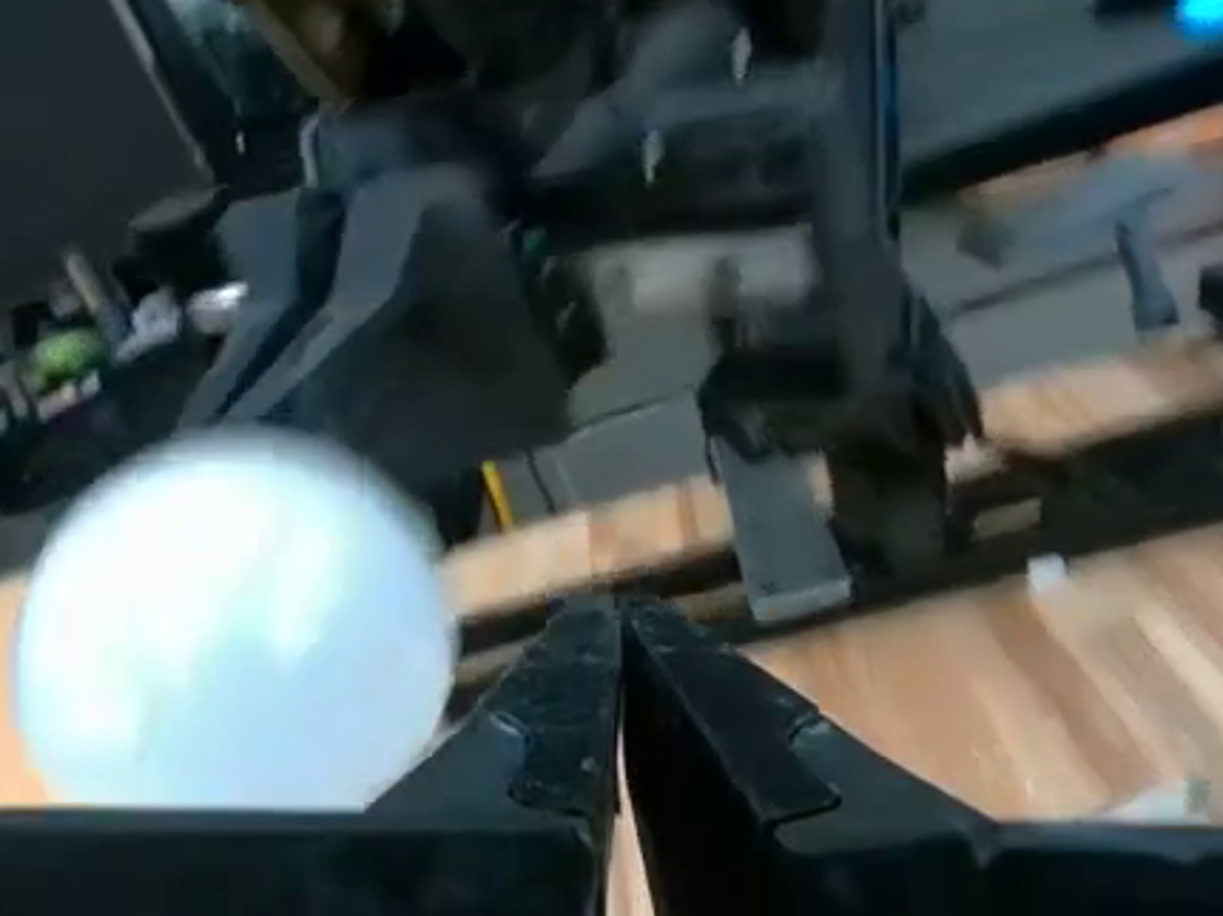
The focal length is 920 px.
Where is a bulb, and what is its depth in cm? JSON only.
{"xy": [237, 632], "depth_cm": 12.2}
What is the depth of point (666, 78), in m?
0.21
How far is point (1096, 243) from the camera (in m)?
1.03
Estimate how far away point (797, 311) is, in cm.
15.9
